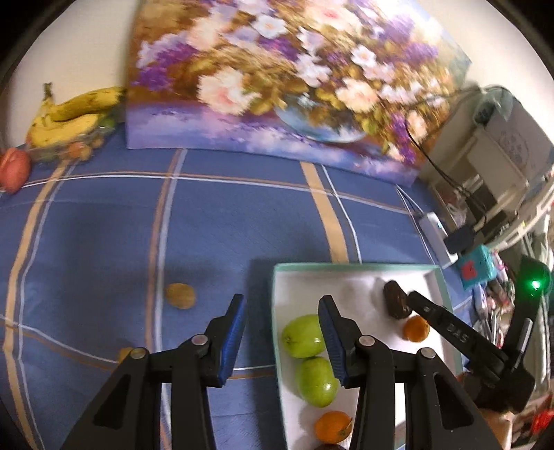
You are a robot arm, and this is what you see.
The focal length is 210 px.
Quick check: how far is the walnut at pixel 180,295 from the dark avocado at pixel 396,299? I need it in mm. About 240 mm
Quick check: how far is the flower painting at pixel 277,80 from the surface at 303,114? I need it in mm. About 70 mm
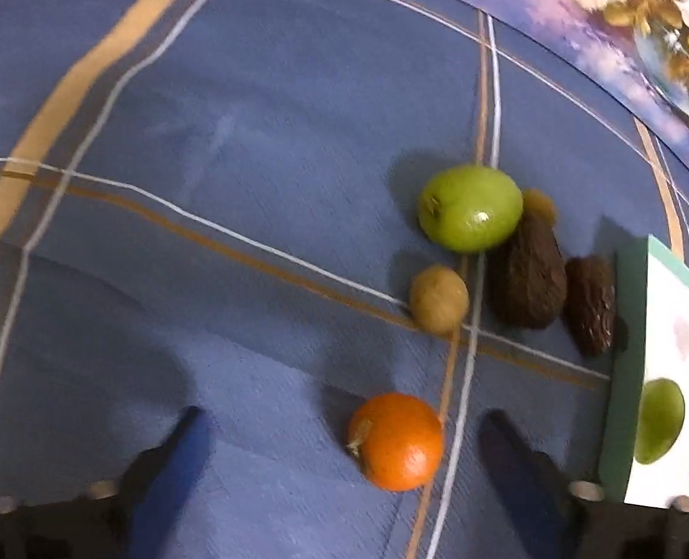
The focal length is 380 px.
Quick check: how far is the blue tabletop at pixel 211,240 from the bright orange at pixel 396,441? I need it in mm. About 103 mm
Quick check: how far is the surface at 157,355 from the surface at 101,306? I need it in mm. About 31 mm
